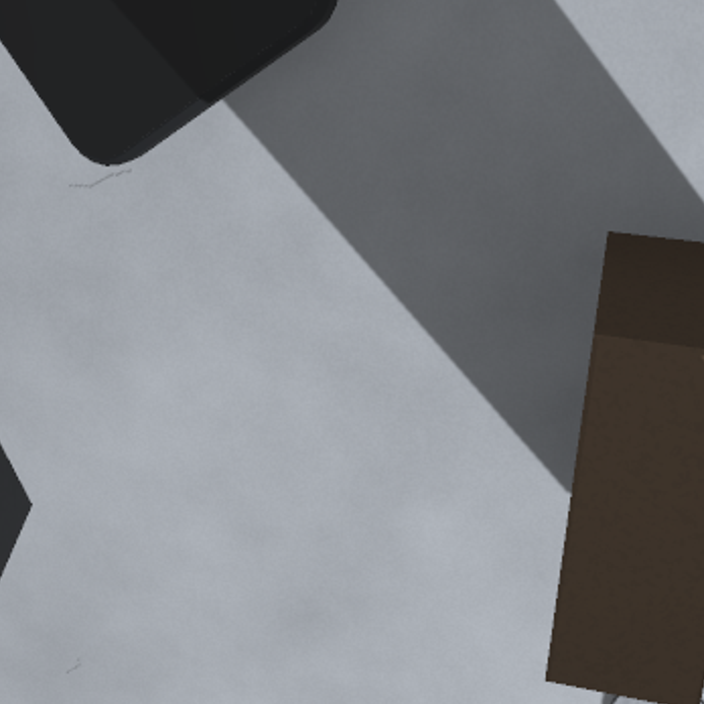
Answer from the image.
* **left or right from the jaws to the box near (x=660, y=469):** Right
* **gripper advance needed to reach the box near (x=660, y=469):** 1.7 cm
